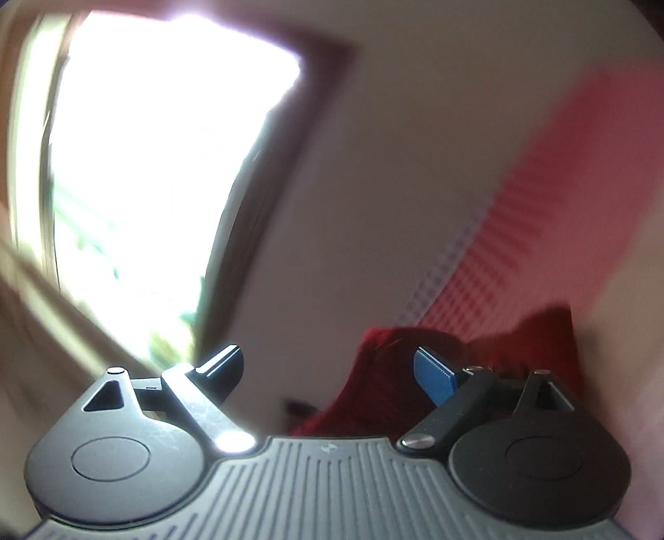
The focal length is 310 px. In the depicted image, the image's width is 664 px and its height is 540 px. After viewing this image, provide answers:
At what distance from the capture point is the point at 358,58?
1.228 feet

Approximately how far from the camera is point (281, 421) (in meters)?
0.812

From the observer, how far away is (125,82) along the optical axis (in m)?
0.501

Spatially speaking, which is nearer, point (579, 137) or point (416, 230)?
point (579, 137)

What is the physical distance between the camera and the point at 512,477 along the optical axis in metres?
0.042

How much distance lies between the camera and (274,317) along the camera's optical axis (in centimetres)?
68.1

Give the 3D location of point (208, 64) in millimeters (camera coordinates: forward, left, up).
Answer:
(453, 226, 413)

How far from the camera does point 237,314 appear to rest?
27.86 inches

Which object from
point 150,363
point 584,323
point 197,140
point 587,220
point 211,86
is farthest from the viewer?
point 150,363

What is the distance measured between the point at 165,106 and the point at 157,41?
15.7cm

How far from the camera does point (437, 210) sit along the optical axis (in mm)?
473

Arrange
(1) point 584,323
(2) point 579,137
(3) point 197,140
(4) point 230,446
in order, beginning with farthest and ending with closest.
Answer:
(3) point 197,140 → (2) point 579,137 → (1) point 584,323 → (4) point 230,446

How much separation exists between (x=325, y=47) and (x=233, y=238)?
396 mm

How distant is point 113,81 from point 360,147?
63.5cm

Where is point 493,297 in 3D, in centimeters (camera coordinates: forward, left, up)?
(34.3, -19.9, -1.7)

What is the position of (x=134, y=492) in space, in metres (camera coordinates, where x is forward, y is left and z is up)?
(0.037, 0.033, -0.036)

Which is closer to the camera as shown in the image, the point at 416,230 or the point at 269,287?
the point at 416,230

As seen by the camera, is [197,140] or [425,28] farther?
[197,140]

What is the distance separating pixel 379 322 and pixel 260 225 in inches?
11.69

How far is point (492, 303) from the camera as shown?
34.0 centimetres

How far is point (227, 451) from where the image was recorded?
5.4 cm

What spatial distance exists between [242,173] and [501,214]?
0.439m

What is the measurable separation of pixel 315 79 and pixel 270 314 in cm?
47.7
